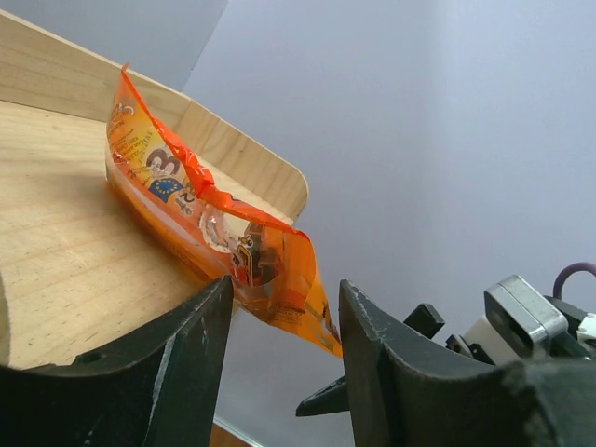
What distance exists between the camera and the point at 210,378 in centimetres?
11.3

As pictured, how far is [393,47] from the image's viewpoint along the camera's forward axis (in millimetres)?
568

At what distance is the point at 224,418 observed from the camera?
2.358 feet

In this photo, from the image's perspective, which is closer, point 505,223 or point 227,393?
point 505,223

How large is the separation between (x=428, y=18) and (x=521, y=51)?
14.8cm

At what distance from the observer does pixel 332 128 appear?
601 mm

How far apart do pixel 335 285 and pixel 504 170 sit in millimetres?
336

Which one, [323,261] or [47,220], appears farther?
[323,261]

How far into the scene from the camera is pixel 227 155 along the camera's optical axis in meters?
0.43

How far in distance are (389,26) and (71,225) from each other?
56.8 centimetres

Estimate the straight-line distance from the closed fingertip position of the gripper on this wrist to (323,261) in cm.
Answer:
50.0

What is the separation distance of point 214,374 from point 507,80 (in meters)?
0.62

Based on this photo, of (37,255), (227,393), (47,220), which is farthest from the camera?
(227,393)

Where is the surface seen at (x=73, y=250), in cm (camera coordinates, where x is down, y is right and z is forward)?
(0.9, -9.1, 14.1)

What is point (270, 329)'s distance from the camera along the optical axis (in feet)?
2.23

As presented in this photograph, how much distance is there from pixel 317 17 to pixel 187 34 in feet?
0.68

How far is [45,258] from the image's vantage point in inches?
5.05

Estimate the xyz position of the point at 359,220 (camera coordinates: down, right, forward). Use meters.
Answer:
(-0.011, 0.096, 0.623)

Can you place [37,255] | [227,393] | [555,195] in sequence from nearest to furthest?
[37,255] → [555,195] → [227,393]

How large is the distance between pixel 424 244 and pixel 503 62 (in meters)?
0.31

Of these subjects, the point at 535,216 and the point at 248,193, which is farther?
the point at 535,216

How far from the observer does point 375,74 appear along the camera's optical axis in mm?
579

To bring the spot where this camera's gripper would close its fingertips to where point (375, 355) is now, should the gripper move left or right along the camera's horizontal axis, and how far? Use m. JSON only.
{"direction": "right", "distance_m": 0.023}

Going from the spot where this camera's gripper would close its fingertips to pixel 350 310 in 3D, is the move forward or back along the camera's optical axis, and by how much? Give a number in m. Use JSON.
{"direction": "back", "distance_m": 0.038}

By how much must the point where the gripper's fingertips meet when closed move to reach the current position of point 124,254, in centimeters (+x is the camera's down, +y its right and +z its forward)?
(-1.2, -7.1, 1.0)

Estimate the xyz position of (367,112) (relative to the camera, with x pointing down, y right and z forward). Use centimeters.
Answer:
(-18.6, 10.3, 59.0)

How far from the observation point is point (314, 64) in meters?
0.59
